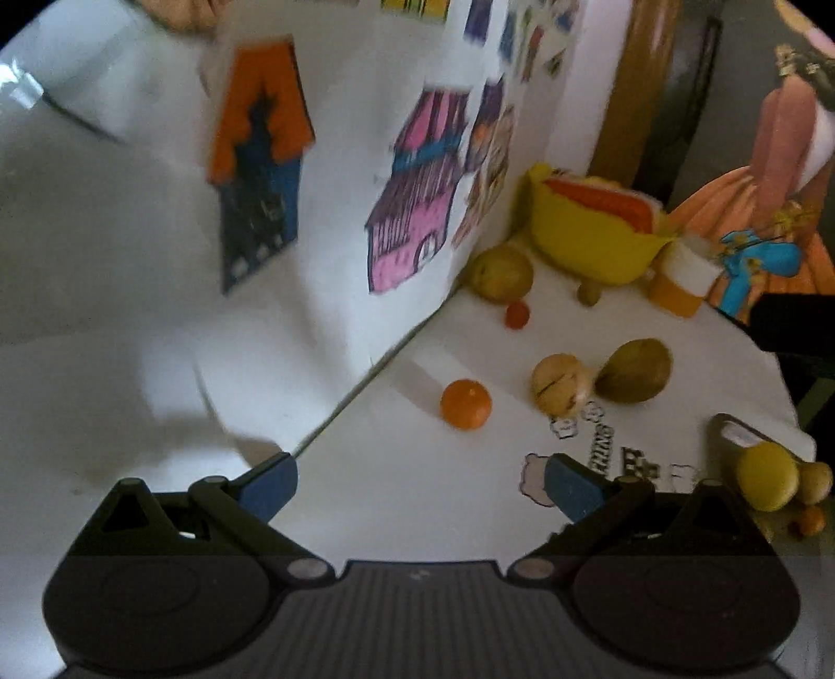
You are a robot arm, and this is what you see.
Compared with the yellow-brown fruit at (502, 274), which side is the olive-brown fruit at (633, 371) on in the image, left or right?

right

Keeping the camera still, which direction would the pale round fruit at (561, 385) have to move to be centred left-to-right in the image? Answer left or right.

left

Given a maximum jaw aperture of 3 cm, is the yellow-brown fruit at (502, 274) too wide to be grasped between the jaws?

yep

